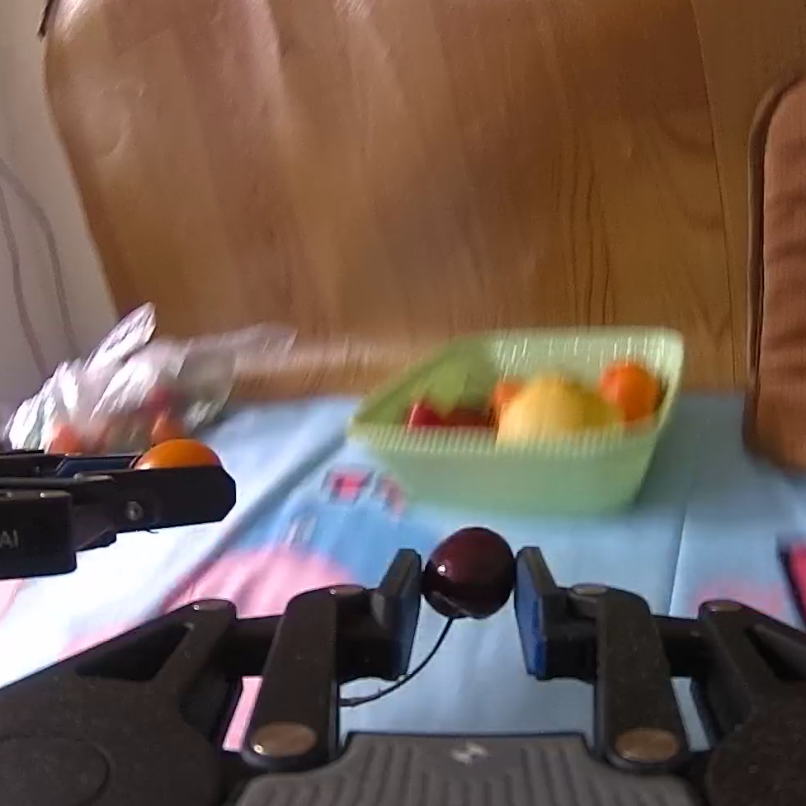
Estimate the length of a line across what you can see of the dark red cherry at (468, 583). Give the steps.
Physical size ≈ 2.1 cm
Endpoints: (463, 616), (477, 526)
Size in the image = √((477 - 463)² + (616 - 526)²) = 91 px
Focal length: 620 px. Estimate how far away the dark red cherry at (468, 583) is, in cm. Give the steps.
Distance from the camera = focal length · physical size / size in the image = 620 · 2.1 / 91 = 14.3 cm
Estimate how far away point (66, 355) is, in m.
0.720
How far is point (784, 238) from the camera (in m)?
0.365
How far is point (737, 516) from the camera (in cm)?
27.3
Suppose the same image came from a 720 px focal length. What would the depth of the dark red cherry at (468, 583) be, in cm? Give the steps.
Distance from the camera = focal length · physical size / size in the image = 720 · 2.1 / 91 = 16.6 cm
